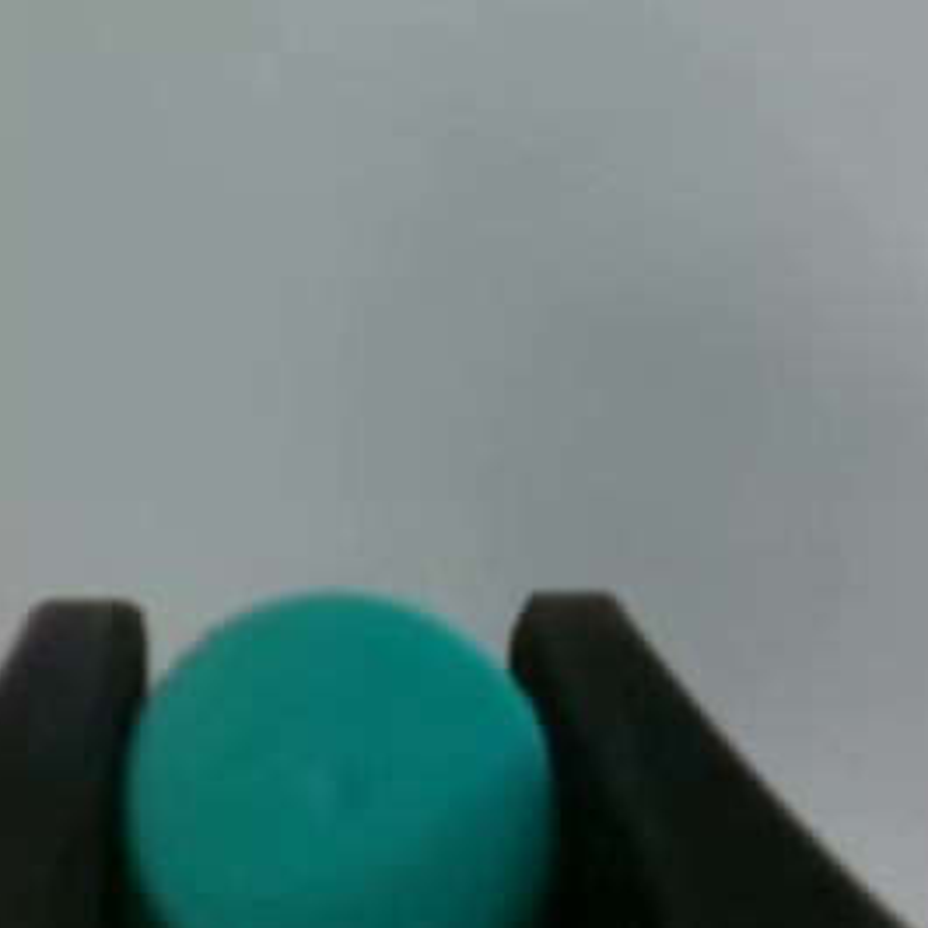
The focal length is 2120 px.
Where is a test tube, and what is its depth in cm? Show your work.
Pixel: (341, 810)
Endpoints: (127, 826), (555, 826)
Apparent size = 555 − 127 = 428 px
Actual size ≈ 2.0 cm
Distance from the camera = focal length × actual size ÷ apparent size = 2120 × 2.0 ÷ 428 = 9.9 cm
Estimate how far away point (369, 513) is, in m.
0.448
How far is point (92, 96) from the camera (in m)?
0.509
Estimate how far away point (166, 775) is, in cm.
9.7
